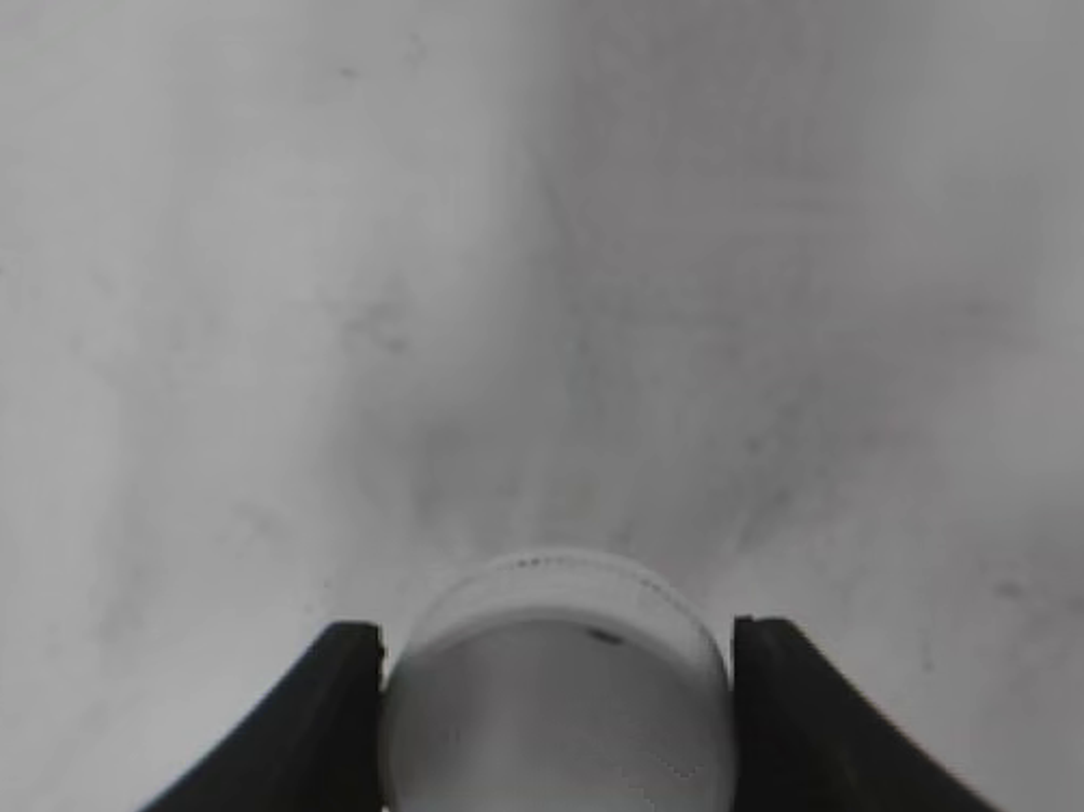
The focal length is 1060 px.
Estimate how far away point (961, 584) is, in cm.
13.9
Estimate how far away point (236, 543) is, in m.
0.138
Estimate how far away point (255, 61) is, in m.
0.129
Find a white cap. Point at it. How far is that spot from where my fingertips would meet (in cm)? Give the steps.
Where the fingertips would meet: pixel (560, 701), depth ~ 12.1 cm
White cap: pixel (560, 728), depth ~ 10.7 cm
Ahead = object depth - fingertip depth = 10.7 - 12.1 = -1.4 cm
Right of the fingertips ~ 0.0 cm
Down from the fingertips ~ 0.0 cm
Total distance = sqrt(ahead**2 + right**2 + down**2) = sqrt((-1.4)**2 + 0.0**2 + 0.0**2) = 1.4 cm
